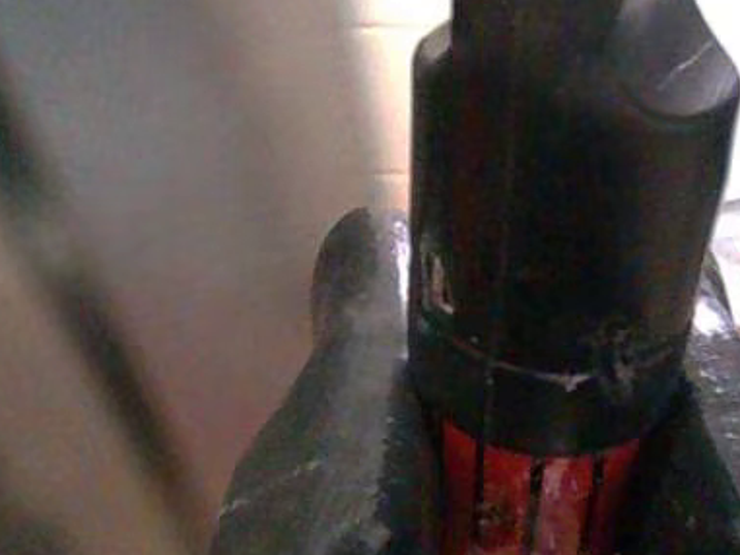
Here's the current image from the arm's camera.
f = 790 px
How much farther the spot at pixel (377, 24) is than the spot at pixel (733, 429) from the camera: 1001 mm.
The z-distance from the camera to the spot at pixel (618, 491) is 69 mm.
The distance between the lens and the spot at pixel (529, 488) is 67 mm.
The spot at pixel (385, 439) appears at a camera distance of 62 mm.
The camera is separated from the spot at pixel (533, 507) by 69 mm.
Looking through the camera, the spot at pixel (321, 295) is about 84 mm away.
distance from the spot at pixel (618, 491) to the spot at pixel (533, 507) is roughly 8 mm
